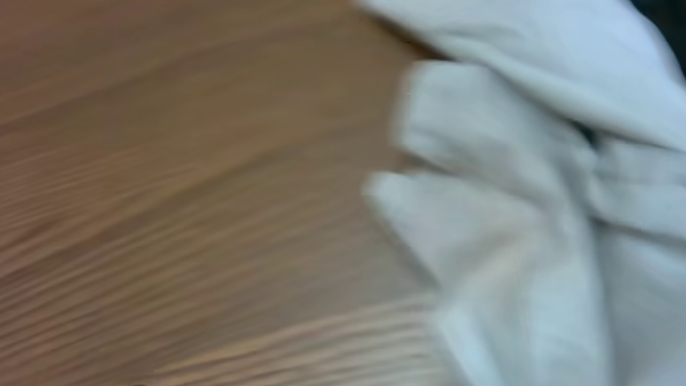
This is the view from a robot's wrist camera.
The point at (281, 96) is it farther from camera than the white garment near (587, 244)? yes
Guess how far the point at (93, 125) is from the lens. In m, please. 0.399 m
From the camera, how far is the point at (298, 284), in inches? 12.3 in
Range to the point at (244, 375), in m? 0.298 m
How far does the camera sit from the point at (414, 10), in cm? 33.7 cm
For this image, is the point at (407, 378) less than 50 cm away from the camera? yes
